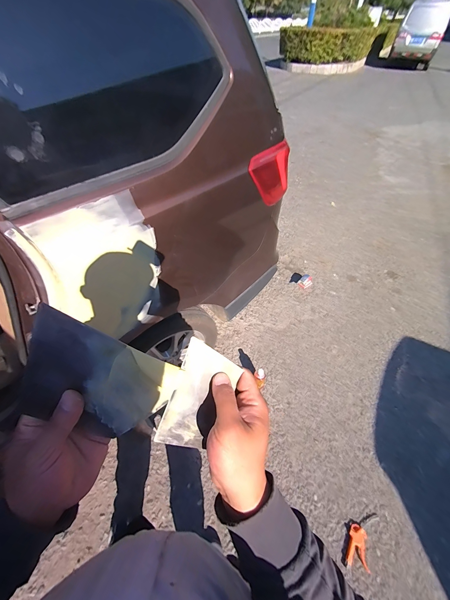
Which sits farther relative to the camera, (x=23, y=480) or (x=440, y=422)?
(x=440, y=422)

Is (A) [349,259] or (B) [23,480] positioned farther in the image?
(A) [349,259]

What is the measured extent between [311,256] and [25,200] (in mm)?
2204

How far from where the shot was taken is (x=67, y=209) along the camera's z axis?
0.654 m

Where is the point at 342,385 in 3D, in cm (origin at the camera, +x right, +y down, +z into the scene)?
(71.3, 52.1, 154.9)

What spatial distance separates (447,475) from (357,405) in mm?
456

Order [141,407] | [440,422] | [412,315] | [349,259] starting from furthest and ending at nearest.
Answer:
[349,259] → [412,315] → [440,422] → [141,407]

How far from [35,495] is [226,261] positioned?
0.979 m

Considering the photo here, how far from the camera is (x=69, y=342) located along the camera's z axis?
0.218m

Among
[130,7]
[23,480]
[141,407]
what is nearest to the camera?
[23,480]

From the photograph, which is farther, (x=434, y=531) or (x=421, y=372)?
(x=421, y=372)

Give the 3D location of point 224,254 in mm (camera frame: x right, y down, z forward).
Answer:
(-2, -194, 1085)

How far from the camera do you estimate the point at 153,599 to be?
0.235 metres

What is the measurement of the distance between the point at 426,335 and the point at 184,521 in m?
1.908

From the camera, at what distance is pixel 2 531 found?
241mm

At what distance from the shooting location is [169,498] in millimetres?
1184

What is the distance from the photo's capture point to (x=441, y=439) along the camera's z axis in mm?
1393

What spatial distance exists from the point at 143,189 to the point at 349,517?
5.131 ft

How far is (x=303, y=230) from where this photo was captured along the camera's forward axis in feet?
8.823

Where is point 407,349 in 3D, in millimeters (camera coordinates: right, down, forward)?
(1246, 340, 1744)

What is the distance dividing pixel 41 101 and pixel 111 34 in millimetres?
264

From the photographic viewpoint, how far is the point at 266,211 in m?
1.177

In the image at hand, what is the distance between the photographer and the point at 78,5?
61.2cm
